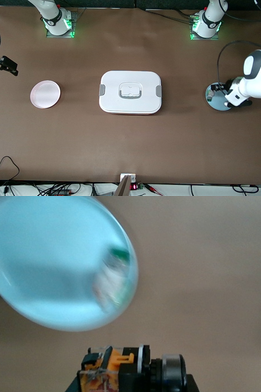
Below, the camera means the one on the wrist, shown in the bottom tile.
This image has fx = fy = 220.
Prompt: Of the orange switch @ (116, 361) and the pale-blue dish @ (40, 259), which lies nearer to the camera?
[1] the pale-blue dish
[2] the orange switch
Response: 2

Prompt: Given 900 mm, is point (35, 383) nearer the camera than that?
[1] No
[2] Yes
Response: 2

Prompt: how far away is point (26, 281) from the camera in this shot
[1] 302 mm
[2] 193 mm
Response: 1

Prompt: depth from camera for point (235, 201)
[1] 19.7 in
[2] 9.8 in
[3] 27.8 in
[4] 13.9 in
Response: 2

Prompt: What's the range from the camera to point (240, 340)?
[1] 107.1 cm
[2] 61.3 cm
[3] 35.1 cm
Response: 3

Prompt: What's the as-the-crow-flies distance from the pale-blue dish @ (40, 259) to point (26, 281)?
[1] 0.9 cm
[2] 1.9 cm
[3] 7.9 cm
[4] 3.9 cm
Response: 4

